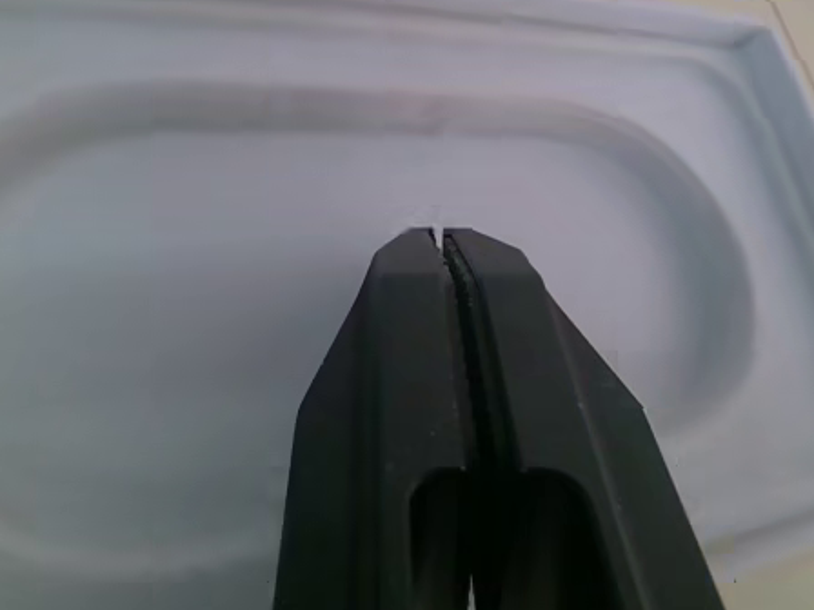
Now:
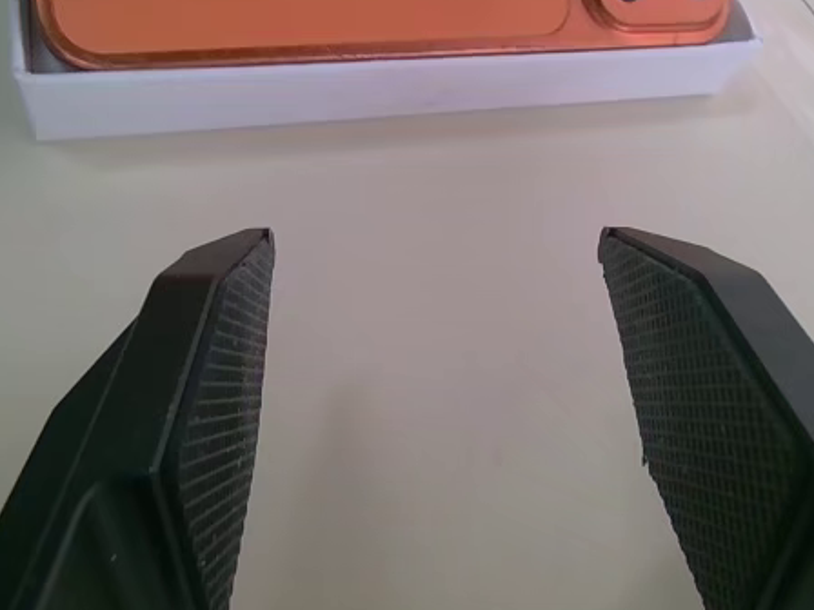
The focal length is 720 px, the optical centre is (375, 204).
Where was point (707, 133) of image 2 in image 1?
hidden
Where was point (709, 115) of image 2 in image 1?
hidden
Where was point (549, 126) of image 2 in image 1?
hidden
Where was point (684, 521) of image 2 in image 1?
on the gripper
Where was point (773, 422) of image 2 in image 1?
on the gripper
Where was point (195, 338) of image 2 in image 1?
on the gripper
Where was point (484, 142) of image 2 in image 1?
hidden
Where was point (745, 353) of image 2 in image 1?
on the gripper
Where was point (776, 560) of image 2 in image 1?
on the gripper
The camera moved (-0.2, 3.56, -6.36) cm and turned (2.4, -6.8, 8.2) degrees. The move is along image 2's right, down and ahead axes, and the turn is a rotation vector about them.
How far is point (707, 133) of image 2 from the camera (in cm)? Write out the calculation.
In image 1: hidden, so can't triangulate
Estimated depth: about 21.7 cm
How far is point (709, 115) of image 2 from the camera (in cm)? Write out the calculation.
In image 1: hidden, so can't triangulate
Estimated depth: about 22.1 cm
